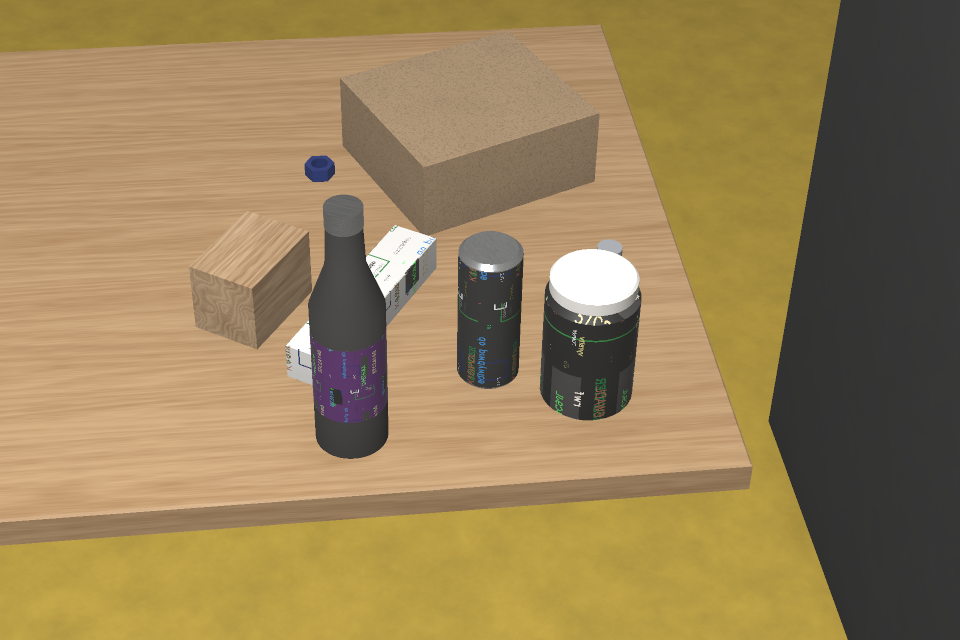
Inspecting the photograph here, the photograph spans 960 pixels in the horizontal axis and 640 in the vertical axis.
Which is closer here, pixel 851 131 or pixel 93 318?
pixel 93 318

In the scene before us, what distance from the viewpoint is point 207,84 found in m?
1.83

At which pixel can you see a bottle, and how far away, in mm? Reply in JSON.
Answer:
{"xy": [348, 339], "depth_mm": 1321}

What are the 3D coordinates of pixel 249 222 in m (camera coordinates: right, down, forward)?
(-0.204, -0.086, 1.532)

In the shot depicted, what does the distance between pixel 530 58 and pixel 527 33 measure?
0.667 feet

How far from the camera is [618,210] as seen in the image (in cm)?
167.1

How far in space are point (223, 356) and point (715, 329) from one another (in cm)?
119.0

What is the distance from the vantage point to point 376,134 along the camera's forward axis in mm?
1656

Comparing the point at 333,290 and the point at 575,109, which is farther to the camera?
the point at 575,109

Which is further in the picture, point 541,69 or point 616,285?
point 541,69

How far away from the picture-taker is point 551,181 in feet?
5.50

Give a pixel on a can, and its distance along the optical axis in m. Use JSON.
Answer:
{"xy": [489, 309], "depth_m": 1.409}

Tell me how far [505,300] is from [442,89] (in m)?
0.35

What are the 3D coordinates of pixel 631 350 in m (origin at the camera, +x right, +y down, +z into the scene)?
(0.123, 0.025, 1.409)

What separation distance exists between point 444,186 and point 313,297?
1.040 ft

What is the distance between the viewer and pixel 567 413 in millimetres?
1435

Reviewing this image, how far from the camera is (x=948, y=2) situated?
1656 millimetres

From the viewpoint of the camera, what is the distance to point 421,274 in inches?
61.68

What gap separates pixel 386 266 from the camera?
1.54 meters
